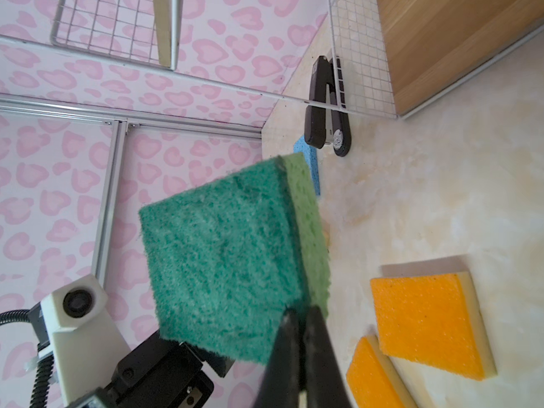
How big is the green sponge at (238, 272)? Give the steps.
Real size ≈ 6.2 cm
Edge pixels: (218, 180), (259, 362)
Size in the image = sqrt((259 - 218)^2 + (362 - 180)^2) = 187 px
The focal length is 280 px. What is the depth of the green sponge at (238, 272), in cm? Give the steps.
Depth = focal length * real size / size in the image = 280 * 6.2 / 187 = 9.3 cm
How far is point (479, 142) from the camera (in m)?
0.236
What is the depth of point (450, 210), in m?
0.257
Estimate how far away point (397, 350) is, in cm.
28.0
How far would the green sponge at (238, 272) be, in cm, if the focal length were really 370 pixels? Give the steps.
Depth = focal length * real size / size in the image = 370 * 6.2 / 187 = 12.3 cm
